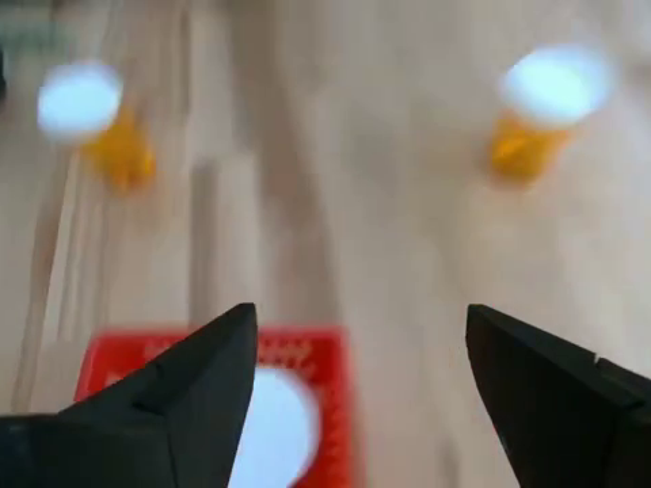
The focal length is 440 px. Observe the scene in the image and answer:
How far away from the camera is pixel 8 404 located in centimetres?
23.8

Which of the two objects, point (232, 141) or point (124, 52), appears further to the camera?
point (124, 52)

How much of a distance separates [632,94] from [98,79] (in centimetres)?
34.8

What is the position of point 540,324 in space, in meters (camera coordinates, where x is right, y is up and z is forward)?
(0.116, -0.043, 0.236)

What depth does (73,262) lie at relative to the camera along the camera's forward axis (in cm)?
27.5

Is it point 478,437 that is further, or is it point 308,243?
point 308,243

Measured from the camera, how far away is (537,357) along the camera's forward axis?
0.076 m

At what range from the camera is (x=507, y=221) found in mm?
265

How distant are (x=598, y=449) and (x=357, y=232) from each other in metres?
0.211

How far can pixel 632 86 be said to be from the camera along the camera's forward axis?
0.304 meters

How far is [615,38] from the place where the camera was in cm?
32.5

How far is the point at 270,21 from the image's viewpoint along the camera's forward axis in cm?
36.5

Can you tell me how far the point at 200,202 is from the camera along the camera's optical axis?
28.8cm

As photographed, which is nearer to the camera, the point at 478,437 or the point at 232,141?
the point at 478,437

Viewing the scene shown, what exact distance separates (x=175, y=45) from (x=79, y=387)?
287mm

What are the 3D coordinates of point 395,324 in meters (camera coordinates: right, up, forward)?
(0.039, -0.044, 0.242)

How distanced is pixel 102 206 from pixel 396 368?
21.6 centimetres

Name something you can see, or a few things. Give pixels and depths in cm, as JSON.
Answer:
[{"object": "basket", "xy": [332, 355], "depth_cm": 18.1}]
